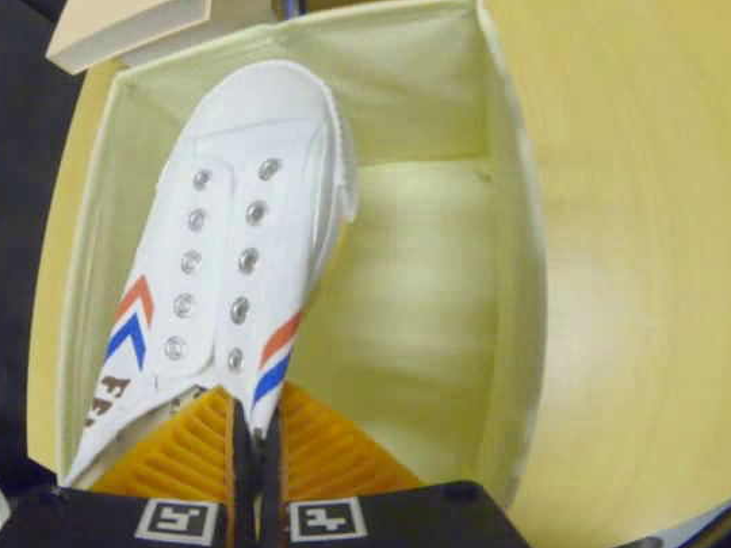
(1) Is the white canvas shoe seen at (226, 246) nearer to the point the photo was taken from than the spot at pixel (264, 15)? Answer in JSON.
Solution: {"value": true}
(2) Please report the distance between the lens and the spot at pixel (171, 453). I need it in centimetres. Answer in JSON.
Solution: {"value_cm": 9.5}
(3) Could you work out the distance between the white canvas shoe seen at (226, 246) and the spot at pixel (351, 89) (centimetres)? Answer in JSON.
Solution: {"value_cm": 12.5}
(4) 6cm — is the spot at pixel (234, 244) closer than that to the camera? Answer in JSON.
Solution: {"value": false}
